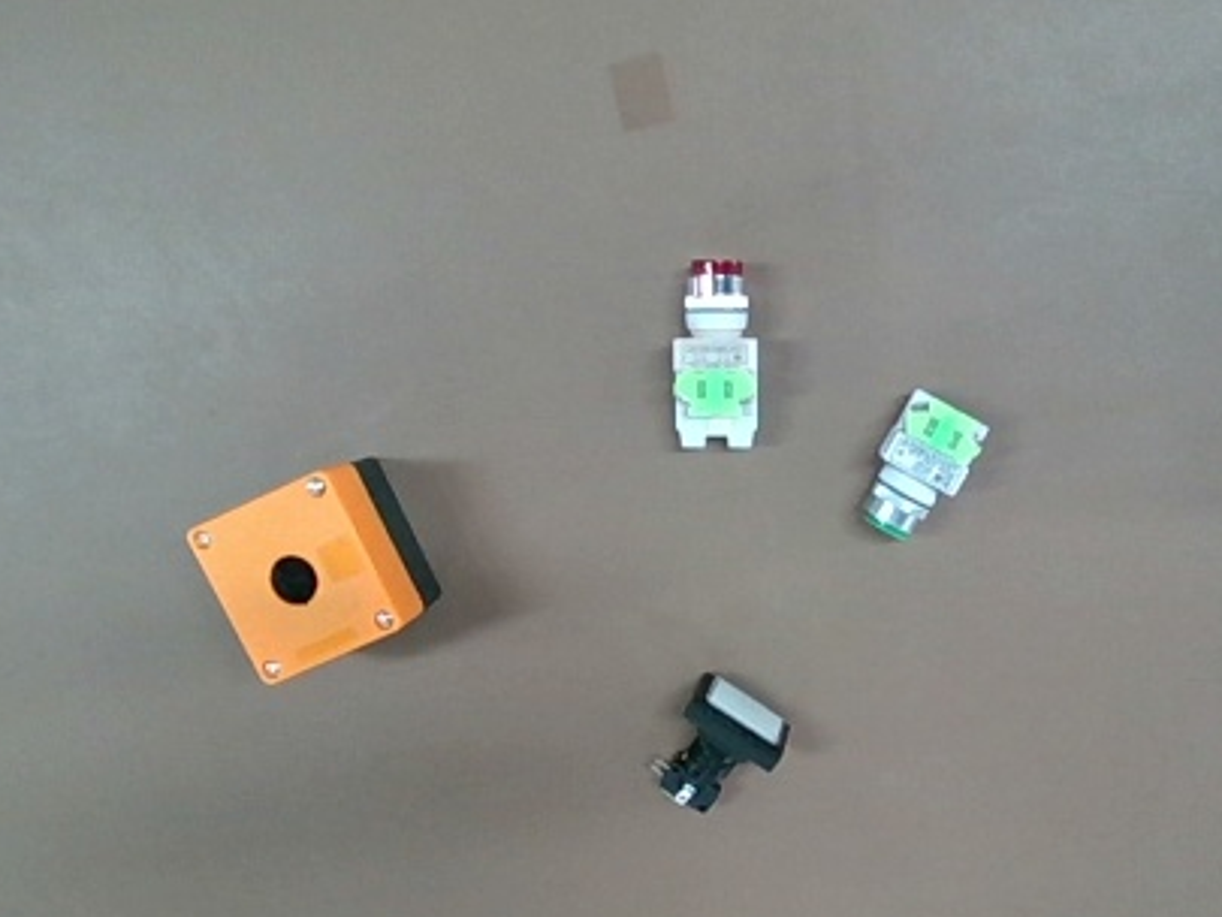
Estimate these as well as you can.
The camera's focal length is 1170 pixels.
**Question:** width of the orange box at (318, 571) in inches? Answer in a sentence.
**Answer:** In reality, the orange box at (318, 571) is 3.4in wide.

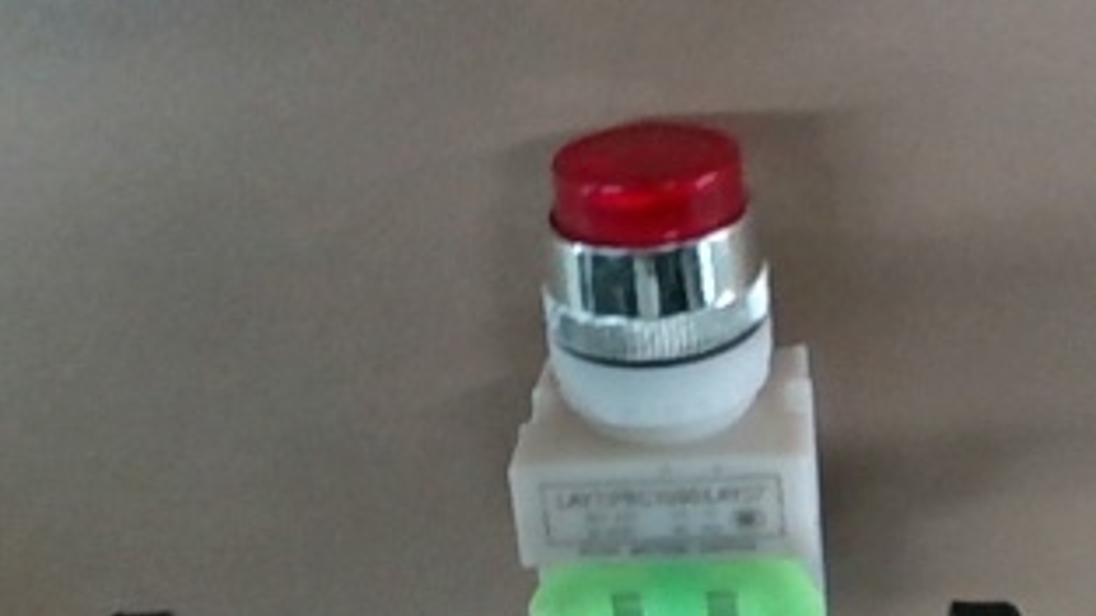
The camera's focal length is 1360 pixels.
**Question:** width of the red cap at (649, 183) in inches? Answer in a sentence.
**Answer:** In reality, the red cap at (649, 183) is 0.9in wide.

